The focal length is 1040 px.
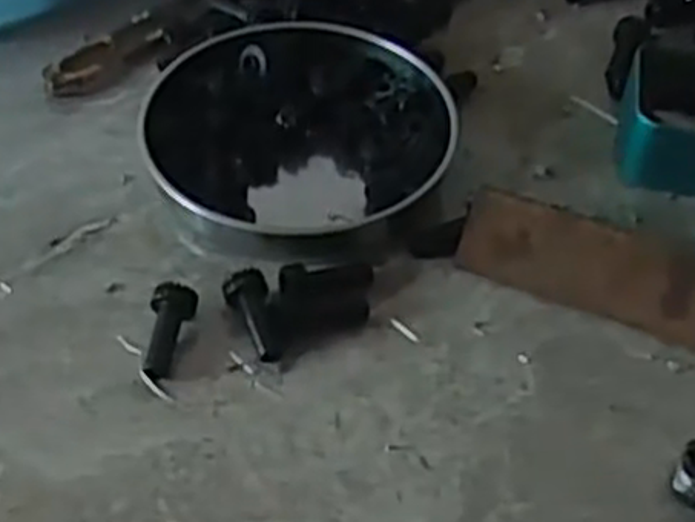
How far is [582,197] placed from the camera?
48.7 cm

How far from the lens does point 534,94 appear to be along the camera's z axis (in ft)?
1.784

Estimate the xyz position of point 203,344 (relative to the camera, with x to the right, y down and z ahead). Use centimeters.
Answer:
(-5.8, 3.4, 41.9)

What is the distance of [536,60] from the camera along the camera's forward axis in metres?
0.562

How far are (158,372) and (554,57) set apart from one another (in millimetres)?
290

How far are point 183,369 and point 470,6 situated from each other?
0.297 m

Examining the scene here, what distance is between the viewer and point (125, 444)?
38.0 centimetres

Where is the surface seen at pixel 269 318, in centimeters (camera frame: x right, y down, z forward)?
(-3.2, 2.3, 41.9)

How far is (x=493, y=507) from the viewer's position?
37.1 centimetres

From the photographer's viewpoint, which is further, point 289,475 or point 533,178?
point 533,178

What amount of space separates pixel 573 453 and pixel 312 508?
3.89 inches

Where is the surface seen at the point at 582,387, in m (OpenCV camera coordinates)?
(0.091, 0.049, 0.408)

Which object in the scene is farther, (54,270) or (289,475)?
(54,270)

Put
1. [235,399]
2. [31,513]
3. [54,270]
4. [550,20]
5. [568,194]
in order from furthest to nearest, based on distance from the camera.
[550,20]
[568,194]
[54,270]
[235,399]
[31,513]

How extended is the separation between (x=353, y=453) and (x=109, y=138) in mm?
210

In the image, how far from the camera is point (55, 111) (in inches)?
20.29

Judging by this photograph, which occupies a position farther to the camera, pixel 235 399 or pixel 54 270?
pixel 54 270

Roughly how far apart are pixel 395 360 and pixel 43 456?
139 mm

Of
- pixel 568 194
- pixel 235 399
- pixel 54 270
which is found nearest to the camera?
pixel 235 399

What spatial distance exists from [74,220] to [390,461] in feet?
0.603

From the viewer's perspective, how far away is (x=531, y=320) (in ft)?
1.423

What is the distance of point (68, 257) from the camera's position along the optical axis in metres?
0.445

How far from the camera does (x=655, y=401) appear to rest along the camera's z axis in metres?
0.406
